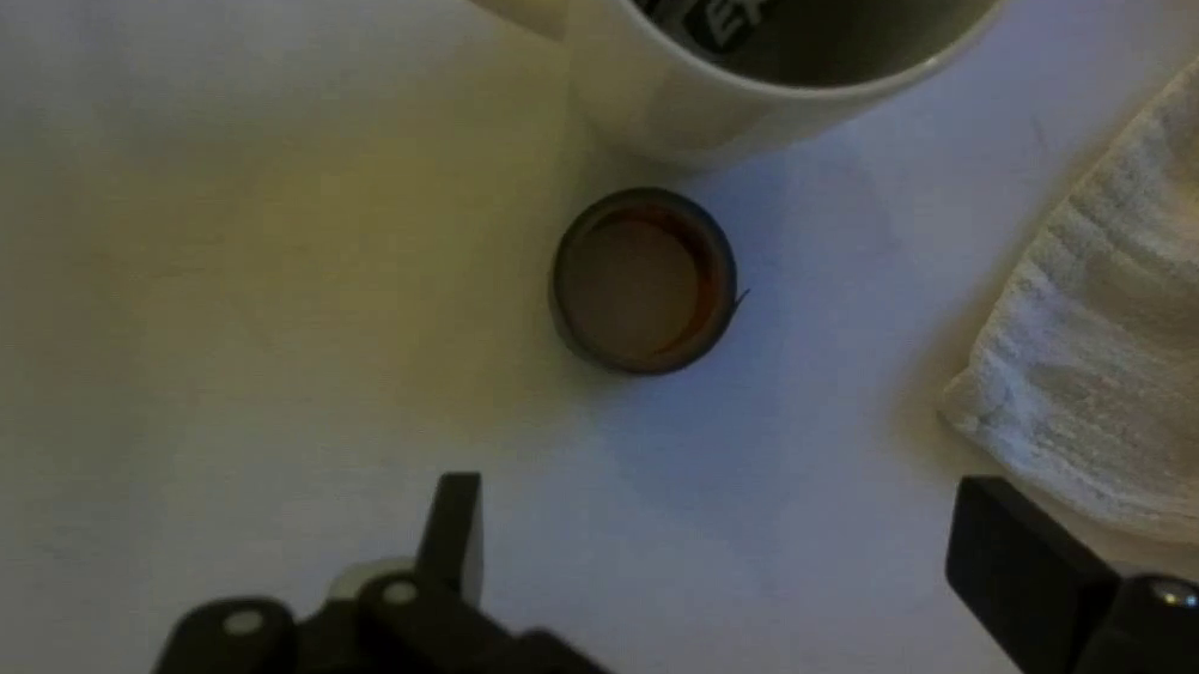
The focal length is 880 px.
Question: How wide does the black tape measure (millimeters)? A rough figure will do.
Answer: 47 millimeters

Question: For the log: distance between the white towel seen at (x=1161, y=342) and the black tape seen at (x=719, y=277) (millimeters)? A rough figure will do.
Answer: 135 millimeters

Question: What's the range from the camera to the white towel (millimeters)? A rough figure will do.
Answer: 251 millimeters

